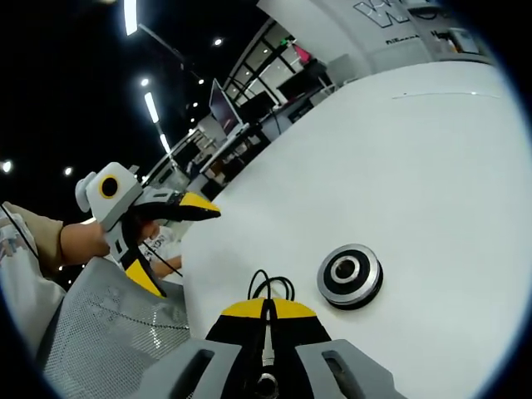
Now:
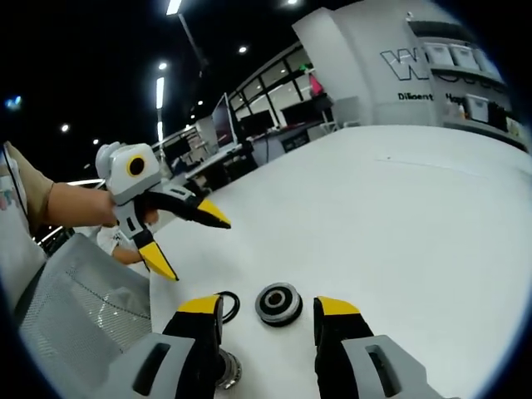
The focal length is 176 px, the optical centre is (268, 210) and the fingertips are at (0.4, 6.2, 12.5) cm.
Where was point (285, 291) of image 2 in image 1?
[358, 255]
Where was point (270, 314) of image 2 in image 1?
[341, 293]
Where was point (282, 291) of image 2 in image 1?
[353, 256]
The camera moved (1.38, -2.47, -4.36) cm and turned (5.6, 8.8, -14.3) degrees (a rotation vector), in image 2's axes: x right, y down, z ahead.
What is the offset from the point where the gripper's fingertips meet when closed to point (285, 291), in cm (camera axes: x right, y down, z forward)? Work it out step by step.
In image 1: (358, 255)
Lens distortion: too large to triangulate
Depth by eye ≈ 14.8 cm
Right of the camera ≈ 1.6 cm
Down from the camera ≈ 7.4 cm
From the fingertips = (right, down, depth) − fingertips = (1.6, 7.4, 14.8) − (0.4, 6.2, 12.5) = (1.2, 1.2, 2.3) cm
Would the fingertips close on that exact spot? no
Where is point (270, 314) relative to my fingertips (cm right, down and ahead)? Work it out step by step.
In image 1: (341, 293)
Lens distortion: too large to triangulate
Depth by eye ≈ 13.3 cm
Right of the camera ≈ 0.2 cm
Down from the camera ≈ 9.0 cm
From the fingertips = (right, down, depth) − fingertips = (0.2, 9.0, 13.3) − (0.4, 6.2, 12.5) = (-0.2, 2.8, 0.8) cm
Would the fingertips close on that exact spot? no
